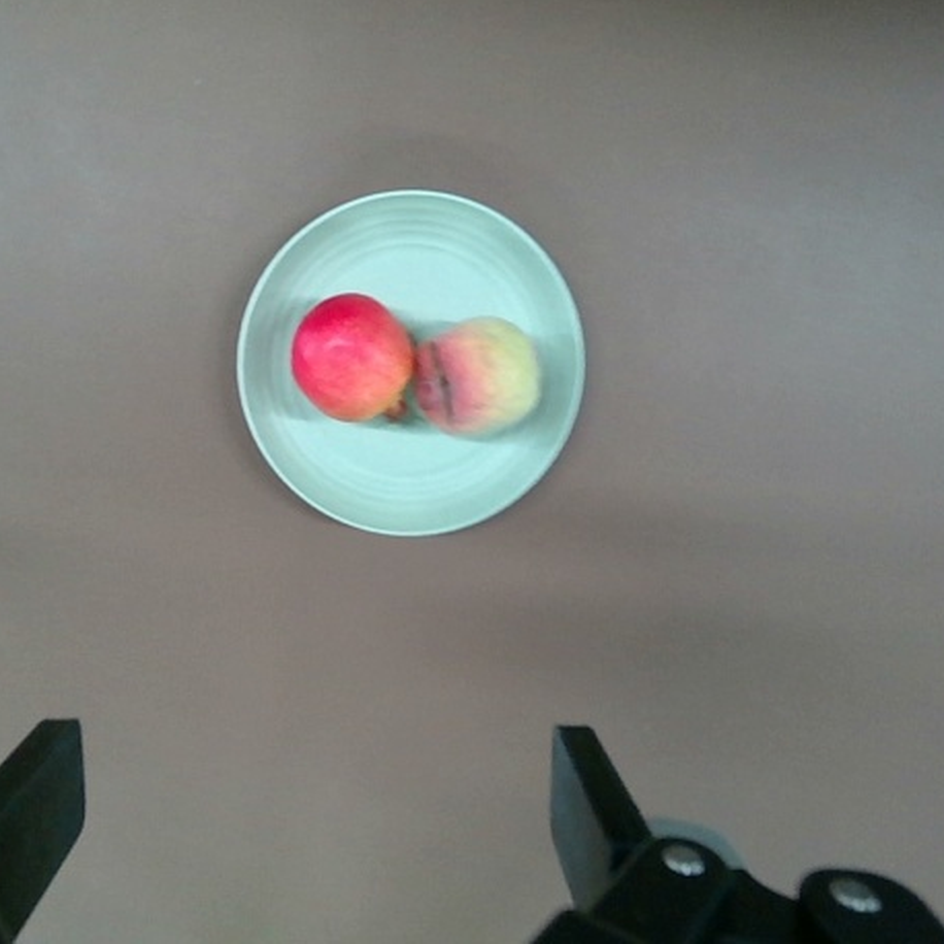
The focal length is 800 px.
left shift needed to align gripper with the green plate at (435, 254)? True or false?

False

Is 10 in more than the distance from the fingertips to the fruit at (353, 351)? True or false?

False

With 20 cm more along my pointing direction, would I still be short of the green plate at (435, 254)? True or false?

True

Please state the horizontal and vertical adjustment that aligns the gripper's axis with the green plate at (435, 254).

Right 2.1 in and up 5.8 in

